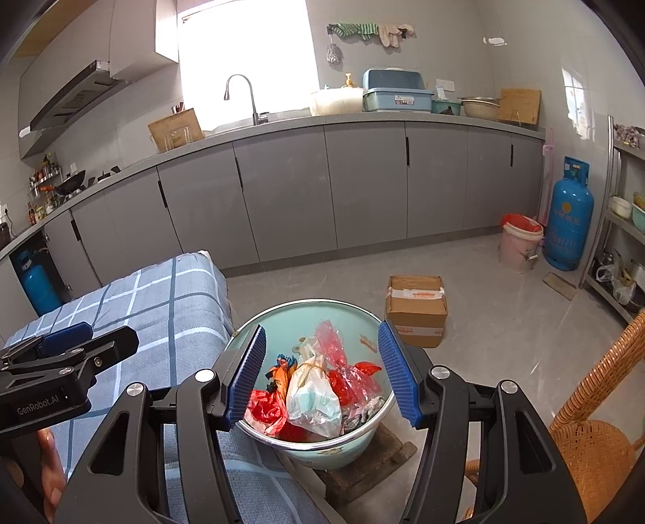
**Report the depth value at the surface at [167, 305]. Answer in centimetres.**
The surface at [167, 305] has a depth from the camera of 38.0 cm.

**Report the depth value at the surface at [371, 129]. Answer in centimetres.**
The surface at [371, 129] has a depth from the camera of 102.9 cm.

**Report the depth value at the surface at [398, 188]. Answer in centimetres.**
The surface at [398, 188] has a depth from the camera of 119.2 cm.

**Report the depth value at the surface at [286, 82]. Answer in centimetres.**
The surface at [286, 82] has a depth from the camera of 130.5 cm.

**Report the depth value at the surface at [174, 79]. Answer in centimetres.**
The surface at [174, 79] has a depth from the camera of 114.9 cm.

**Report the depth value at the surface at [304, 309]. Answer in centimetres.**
The surface at [304, 309] has a depth from the camera of 35.7 cm.

